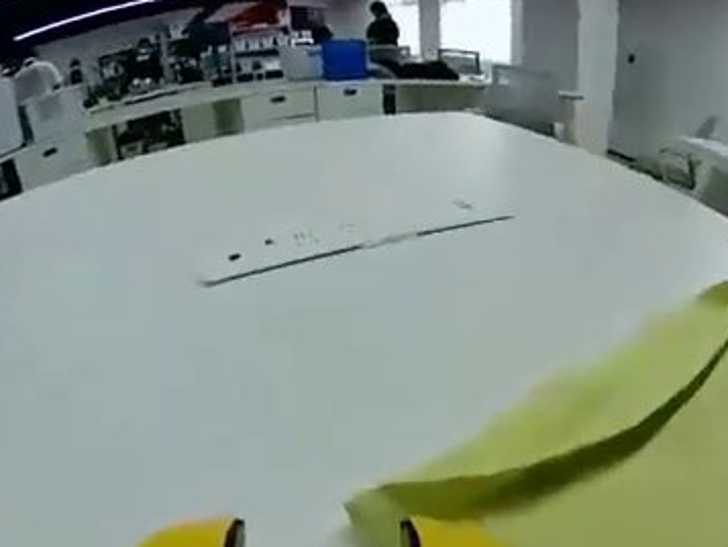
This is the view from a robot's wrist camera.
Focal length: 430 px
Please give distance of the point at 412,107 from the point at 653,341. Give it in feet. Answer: 11.5 ft
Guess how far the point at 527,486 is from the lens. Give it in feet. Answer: 0.5 ft
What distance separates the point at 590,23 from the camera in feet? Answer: 11.3 ft
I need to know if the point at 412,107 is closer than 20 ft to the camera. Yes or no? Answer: yes
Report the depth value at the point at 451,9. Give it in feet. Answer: 18.0 ft
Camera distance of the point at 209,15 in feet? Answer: 17.6 ft
